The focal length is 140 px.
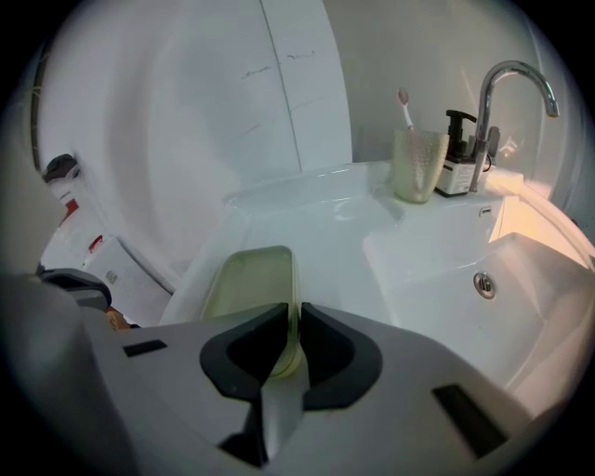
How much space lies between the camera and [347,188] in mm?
226

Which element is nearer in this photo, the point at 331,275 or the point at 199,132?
the point at 331,275

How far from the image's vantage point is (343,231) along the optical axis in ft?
0.583

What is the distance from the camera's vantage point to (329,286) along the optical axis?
12.4 cm

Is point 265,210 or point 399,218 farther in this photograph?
point 265,210

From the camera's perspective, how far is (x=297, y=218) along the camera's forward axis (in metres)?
0.211

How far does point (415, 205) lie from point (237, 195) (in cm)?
30.4

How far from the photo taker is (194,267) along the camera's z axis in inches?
5.75

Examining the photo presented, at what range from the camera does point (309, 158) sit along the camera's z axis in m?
0.233

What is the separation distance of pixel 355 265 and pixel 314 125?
224 mm

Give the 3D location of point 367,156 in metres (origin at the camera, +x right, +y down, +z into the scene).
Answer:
(0.171, -0.196, 0.300)

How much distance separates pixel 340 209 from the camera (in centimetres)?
21.2

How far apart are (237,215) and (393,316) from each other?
26.1 cm

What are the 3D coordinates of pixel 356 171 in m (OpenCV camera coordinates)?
(0.099, -0.110, 0.219)

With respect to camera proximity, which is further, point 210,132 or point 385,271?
point 210,132

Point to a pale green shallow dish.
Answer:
(244, 283)

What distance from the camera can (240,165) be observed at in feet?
0.806
